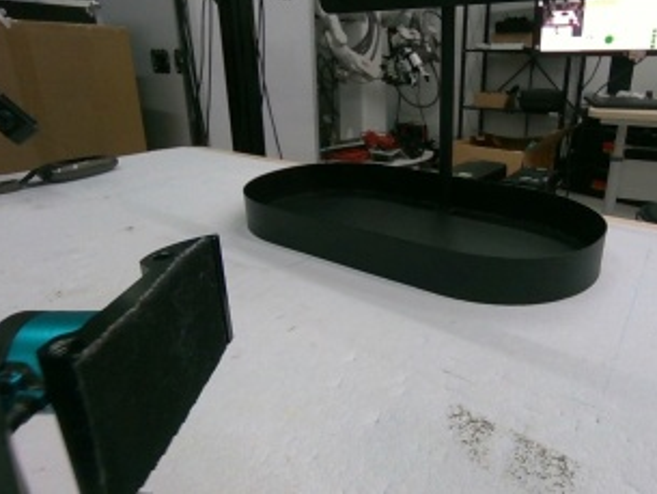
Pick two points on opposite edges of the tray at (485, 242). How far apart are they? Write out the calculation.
Physical span ~ 25.5 cm
Edges: (246, 202), (600, 262)
Apparent span = sqrt((600 - 246)**2 + (262 - 202)**2) = 359 px
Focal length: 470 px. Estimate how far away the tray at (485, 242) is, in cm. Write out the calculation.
Distance = focal length * physical span / apparent span = 470 * 25.5 / 359 = 33.4 cm
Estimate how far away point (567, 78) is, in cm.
289.1
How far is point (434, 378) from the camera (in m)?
0.21
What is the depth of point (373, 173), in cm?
46.9
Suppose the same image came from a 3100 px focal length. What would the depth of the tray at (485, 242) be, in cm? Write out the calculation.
Distance = focal length * physical span / apparent span = 3100 * 25.5 / 359 = 220.2 cm
